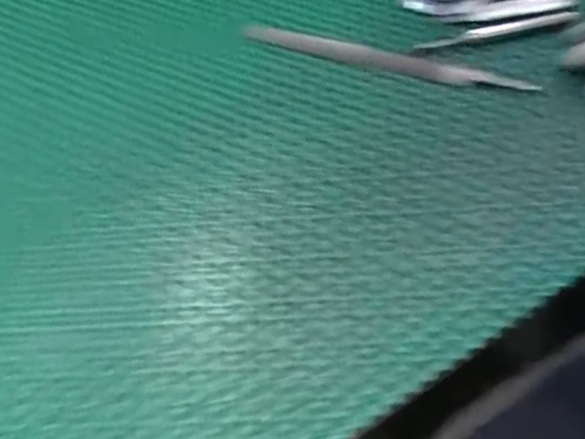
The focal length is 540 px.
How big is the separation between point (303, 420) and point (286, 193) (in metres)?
0.156

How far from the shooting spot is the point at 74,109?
449mm

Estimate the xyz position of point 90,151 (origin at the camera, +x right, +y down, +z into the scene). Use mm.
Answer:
(-159, -54, 427)

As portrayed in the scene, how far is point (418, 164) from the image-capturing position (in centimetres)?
39.9

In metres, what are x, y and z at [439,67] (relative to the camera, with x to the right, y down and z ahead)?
(0.120, -0.124, 0.438)

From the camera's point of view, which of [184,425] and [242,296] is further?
[242,296]

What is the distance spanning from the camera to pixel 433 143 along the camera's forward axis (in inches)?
16.02

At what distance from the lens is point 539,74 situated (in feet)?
1.410

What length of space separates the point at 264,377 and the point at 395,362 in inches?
3.14

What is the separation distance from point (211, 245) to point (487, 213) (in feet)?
0.633

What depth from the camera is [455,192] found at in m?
0.386

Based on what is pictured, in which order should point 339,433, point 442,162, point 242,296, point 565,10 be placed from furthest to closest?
point 565,10
point 442,162
point 242,296
point 339,433

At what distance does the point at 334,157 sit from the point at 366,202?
44 mm

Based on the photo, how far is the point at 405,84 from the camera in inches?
17.16

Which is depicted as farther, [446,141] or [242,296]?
[446,141]

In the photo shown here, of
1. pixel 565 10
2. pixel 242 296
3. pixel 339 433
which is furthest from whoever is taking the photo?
pixel 565 10

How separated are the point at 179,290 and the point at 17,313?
10.7 cm

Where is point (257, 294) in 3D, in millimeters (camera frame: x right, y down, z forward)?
(-23, 50, 362)

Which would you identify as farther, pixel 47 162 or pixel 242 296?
pixel 47 162

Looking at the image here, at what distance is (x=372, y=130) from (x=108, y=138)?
0.209m

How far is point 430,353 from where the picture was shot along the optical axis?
0.331 metres

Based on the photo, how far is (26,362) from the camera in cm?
34.7

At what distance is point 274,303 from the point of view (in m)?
0.358
